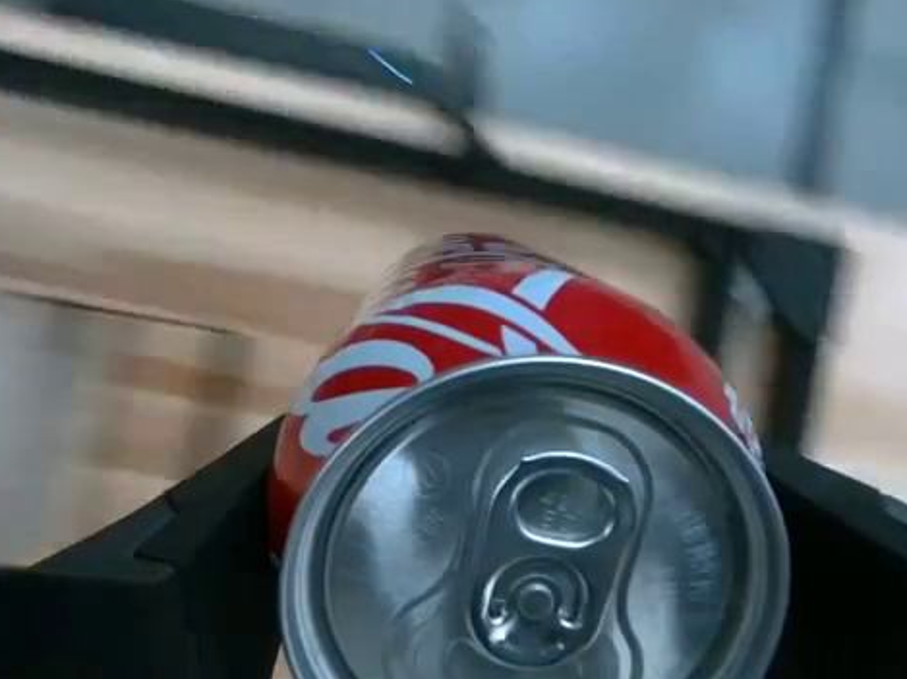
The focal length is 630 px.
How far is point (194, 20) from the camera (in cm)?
32.6
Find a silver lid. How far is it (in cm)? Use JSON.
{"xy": [540, 536], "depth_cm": 7.4}
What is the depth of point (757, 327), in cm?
34.3
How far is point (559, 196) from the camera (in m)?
0.339
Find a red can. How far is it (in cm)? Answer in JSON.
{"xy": [478, 300], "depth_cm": 8.4}
